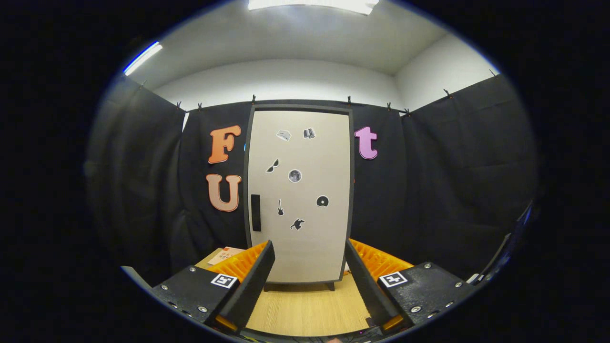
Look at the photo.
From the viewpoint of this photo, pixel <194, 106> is 103.0 centimetres away.
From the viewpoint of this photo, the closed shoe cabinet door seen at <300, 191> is 48.7 centimetres away.
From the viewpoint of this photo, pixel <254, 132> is 47.3 centimetres away.
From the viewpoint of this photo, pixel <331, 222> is 49.8 centimetres away.
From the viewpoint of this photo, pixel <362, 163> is 107.2 centimetres away.
